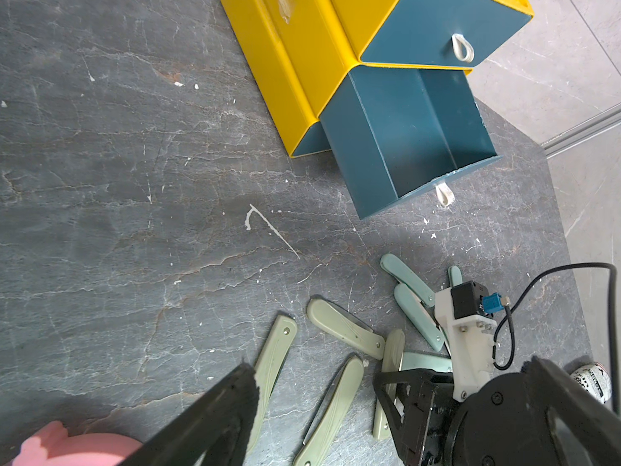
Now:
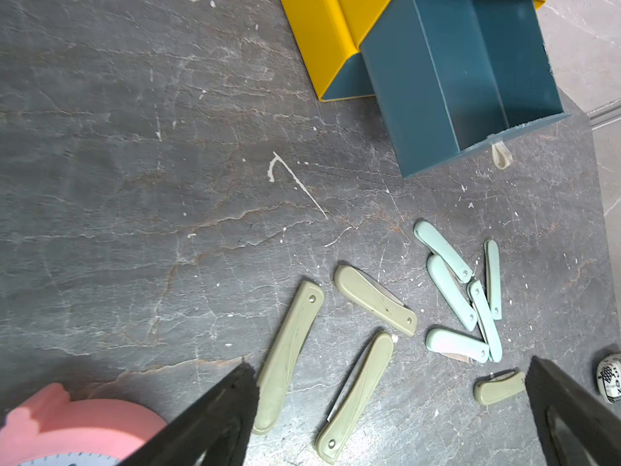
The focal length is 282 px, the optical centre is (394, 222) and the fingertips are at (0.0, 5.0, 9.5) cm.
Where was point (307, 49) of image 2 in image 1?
[278, 116]
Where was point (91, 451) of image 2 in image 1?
out of view
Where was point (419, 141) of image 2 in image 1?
[367, 190]
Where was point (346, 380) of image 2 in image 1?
[320, 404]
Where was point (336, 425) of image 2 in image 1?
[311, 447]
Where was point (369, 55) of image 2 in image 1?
[326, 124]
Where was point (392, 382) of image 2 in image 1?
[364, 405]
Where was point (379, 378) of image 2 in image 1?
[352, 401]
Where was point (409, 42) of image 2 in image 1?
[355, 116]
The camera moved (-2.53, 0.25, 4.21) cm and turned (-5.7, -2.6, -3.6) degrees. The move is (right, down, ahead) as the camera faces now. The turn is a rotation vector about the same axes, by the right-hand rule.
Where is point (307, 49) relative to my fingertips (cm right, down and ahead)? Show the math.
In image 1: (278, 116)
Lens distortion: small, but non-square pixels can throw off triangulation
Depth by eye ≈ 24.9 cm
Right of the camera ≈ -7.6 cm
Down from the camera ≈ -14.2 cm
From the fingertips = (right, down, depth) − fingertips = (-7.6, -14.2, 24.9) − (0.0, 5.0, 9.5) = (-7.6, -19.2, 15.4) cm
Would the fingertips close on that exact spot? no
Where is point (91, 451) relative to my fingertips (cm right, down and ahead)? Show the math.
In image 1: out of view, so can't triangulate
Depth by eye ≈ 13.1 cm
Right of the camera ≈ -14.0 cm
Down from the camera ≈ 10.0 cm
From the fingertips = (right, down, depth) − fingertips = (-14.0, 10.0, 13.1) − (0.0, 5.0, 9.5) = (-14.0, 5.0, 3.6) cm
Would the fingertips close on that exact spot? no
